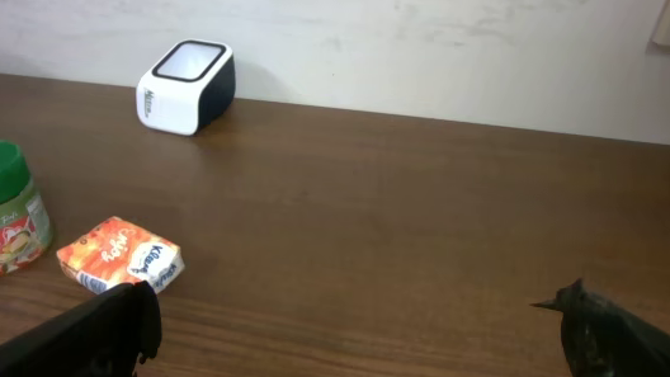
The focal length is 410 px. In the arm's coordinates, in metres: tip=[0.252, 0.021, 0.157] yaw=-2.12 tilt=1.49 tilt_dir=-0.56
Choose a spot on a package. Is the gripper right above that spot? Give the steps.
Package: at (119, 254)
Going straight down, the gripper lands: below the picture
Gap right in the picture ≈ -0.160 m
Gap up in the picture ≈ 0.159 m
Picture right, in the arm's axes = (cos(yaw), sin(yaw)) = (cos(-2.12), sin(-2.12)) = (-0.522, -0.853)
Picture up, in the arm's axes = (-sin(yaw), cos(yaw)) = (0.853, -0.522)
Move = gap right * picture right + gap up * picture up = -0.160 * (-0.522, -0.853) + 0.159 * (0.853, -0.522) = (0.219, 0.053) m
Goal = tip + move = (0.252, 0.021) + (0.219, 0.053) = (0.471, 0.074) m
Distance to move = sqrt(0.219^2 + 0.053^2) = 0.225 m
Lined up (within 0.02 m)? 0.225 >= 0.02, so no
